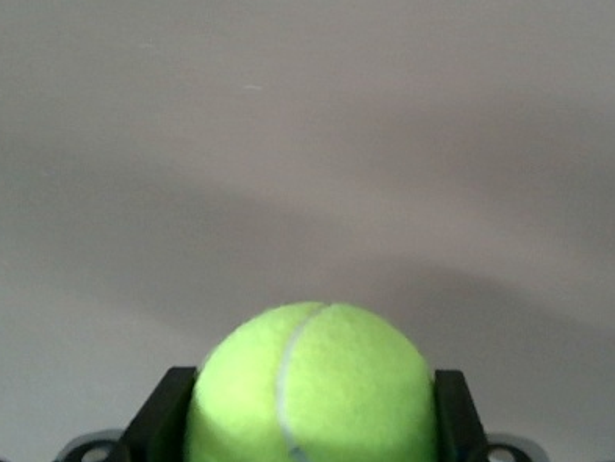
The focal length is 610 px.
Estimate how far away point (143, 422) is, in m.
0.128
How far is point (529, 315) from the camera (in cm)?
21.7
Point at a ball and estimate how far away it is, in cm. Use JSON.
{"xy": [312, 426], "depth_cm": 12.4}
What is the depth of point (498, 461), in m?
0.111
